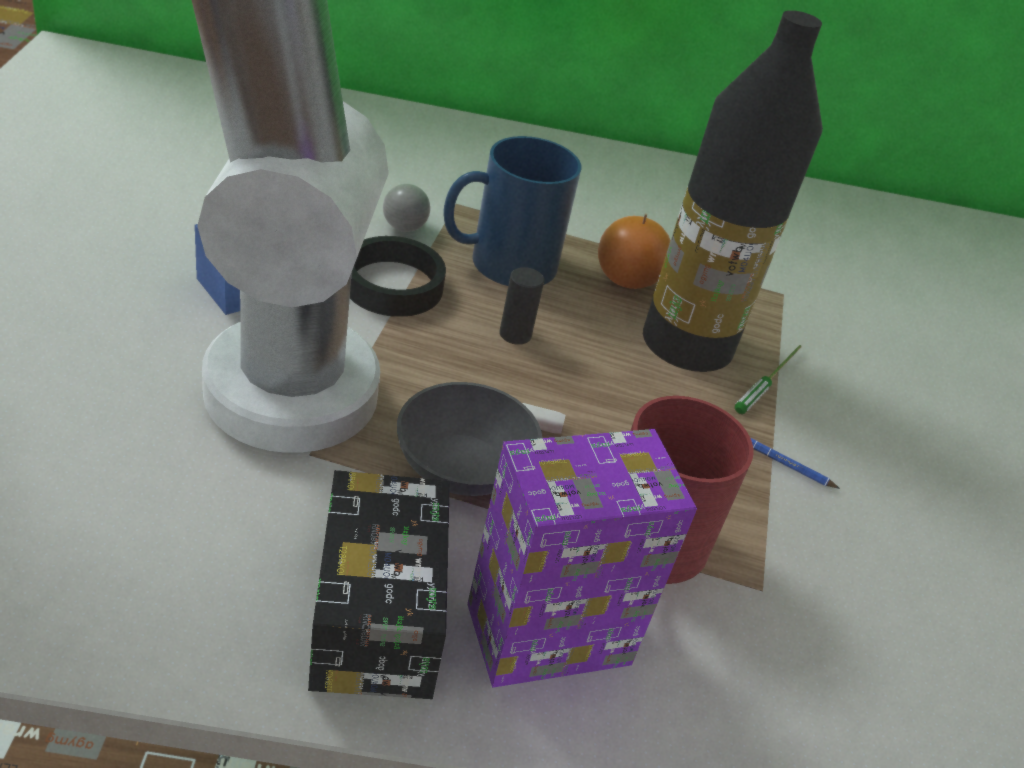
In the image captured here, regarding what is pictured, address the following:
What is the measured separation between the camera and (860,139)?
1.247 metres

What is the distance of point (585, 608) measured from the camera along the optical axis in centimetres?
63.0

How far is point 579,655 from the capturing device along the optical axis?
2.182ft

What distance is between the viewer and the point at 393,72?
1.240 m

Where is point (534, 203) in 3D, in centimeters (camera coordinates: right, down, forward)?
(2.0, -16.2, 93.5)

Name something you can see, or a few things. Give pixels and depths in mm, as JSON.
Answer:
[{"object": "cylinder", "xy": [521, 305], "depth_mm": 901}]

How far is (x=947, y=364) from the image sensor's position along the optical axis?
1.020m

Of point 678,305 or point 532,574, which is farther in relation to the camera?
point 678,305

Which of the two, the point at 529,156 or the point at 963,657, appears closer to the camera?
the point at 963,657

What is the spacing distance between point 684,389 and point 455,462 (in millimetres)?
237

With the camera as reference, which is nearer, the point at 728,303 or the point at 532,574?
the point at 532,574

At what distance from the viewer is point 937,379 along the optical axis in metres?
0.998

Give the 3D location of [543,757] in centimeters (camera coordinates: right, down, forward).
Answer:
(1.9, 22.7, 63.2)

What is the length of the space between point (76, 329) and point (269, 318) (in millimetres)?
218

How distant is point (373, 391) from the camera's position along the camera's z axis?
80.6 cm

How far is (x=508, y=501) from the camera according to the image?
60.5 cm

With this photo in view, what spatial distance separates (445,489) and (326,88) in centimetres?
26.6

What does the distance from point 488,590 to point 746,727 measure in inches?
7.49
